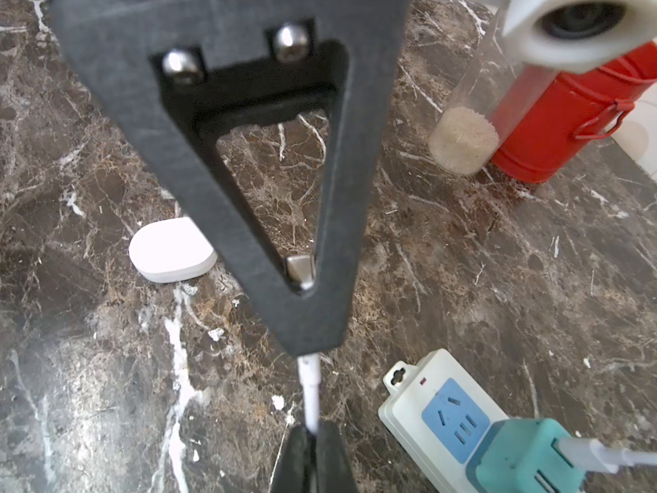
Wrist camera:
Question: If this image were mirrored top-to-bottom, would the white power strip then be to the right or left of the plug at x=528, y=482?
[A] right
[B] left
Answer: B

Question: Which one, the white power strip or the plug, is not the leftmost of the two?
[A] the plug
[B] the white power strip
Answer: A

